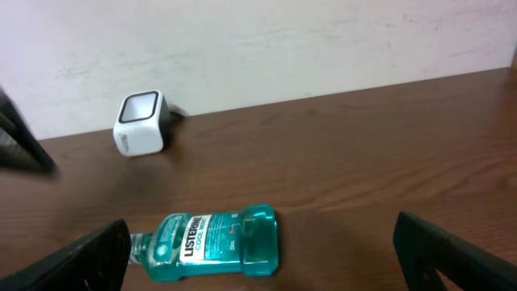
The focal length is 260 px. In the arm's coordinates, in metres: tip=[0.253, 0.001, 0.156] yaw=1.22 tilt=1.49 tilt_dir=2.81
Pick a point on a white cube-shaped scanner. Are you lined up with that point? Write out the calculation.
White cube-shaped scanner: at (140, 128)
Going straight down, the gripper lands: below the picture
Gap right in the picture ≈ -0.229 m
Gap up in the picture ≈ 0.352 m
Picture right, in the arm's axes = (cos(yaw), sin(yaw)) = (cos(1.22), sin(1.22)) = (0.344, 0.939)
Picture up, in the arm's axes = (-sin(yaw), cos(yaw)) = (-0.939, 0.344)
Move = gap right * picture right + gap up * picture up = -0.229 * (0.344, 0.939) + 0.352 * (-0.939, 0.344) = (-0.409, -0.094) m
Target = tip + move = (0.253, 0.001) + (-0.409, -0.094) = (-0.156, -0.093) m
Distance to move = sqrt((-0.409)^2 + (-0.094)^2) = 0.420 m
Lined up (within 0.02 m)? 0.420 >= 0.02, so no
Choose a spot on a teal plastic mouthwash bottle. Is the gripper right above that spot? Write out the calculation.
Teal plastic mouthwash bottle: at (220, 242)
Going straight down, the gripper lands: below the picture
Gap right in the picture ≈ -0.058 m
Gap up in the picture ≈ 0.106 m
Picture right, in the arm's axes = (cos(yaw), sin(yaw)) = (cos(1.22), sin(1.22)) = (0.344, 0.939)
Picture up, in the arm's axes = (-sin(yaw), cos(yaw)) = (-0.939, 0.344)
Move = gap right * picture right + gap up * picture up = -0.058 * (0.344, 0.939) + 0.106 * (-0.939, 0.344) = (-0.119, -0.018) m
Target = tip + move = (0.253, 0.001) + (-0.119, -0.018) = (0.134, -0.017) m
Distance to move = sqrt((-0.119)^2 + (-0.018)^2) = 0.120 m
Lined up (within 0.02 m)? 0.120 >= 0.02, so no
